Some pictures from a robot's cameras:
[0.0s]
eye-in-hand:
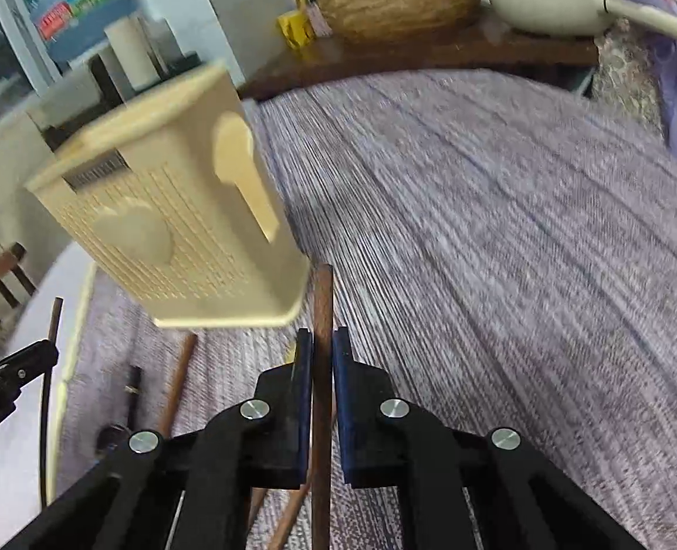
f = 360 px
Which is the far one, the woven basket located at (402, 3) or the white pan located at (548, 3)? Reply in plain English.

The woven basket sits farther back.

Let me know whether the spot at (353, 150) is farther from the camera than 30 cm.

Yes.

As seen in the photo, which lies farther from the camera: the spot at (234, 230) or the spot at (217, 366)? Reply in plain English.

The spot at (217, 366) is the more distant one.

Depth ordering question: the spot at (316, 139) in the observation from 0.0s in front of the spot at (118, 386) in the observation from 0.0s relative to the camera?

No.

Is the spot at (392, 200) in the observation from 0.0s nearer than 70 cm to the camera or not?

Yes.

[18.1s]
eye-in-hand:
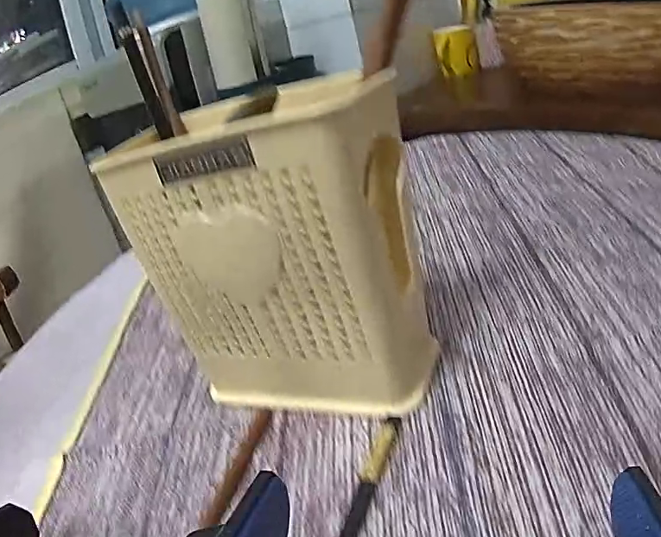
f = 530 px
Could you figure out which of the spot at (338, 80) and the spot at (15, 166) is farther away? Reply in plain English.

Looks like the spot at (15, 166).

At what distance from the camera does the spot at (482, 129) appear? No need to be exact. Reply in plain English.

About 76 cm.

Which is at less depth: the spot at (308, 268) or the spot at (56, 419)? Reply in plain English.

The spot at (308, 268), I think.

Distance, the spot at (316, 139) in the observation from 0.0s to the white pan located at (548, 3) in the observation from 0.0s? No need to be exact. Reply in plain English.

About 47 cm apart.

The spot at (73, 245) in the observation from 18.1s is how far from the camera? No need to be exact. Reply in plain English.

I'd estimate 101 cm.

